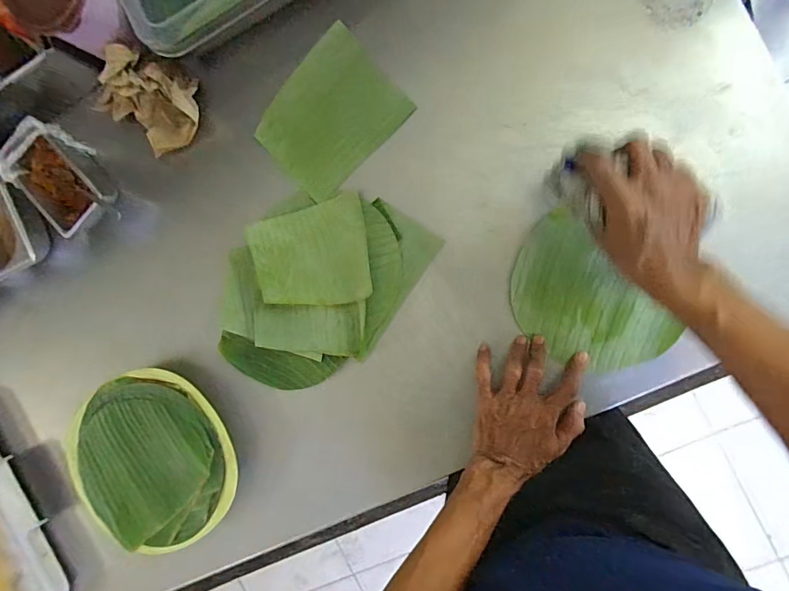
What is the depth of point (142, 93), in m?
0.52
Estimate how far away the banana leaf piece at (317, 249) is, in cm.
53.5
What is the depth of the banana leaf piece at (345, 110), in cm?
53.4
